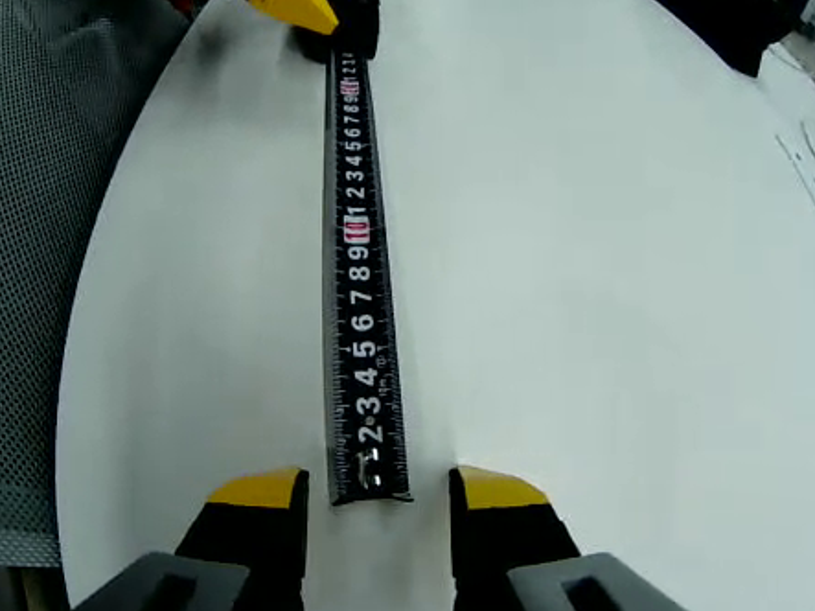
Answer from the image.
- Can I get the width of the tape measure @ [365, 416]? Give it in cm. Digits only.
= 2.3
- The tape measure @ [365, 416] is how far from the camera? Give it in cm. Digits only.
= 12.3
